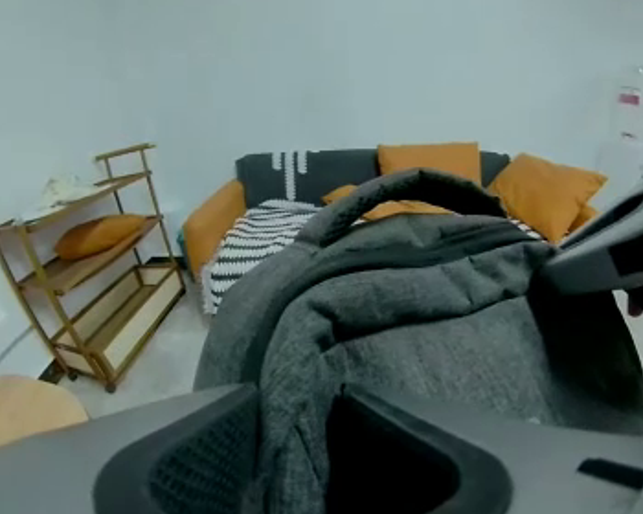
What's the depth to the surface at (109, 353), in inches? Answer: 39.6 in
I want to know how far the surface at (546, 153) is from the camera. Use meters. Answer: 1.612 m
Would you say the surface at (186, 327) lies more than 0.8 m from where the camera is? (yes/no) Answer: yes
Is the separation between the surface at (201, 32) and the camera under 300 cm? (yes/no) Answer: yes
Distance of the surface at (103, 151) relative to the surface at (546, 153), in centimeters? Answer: 289.2 cm
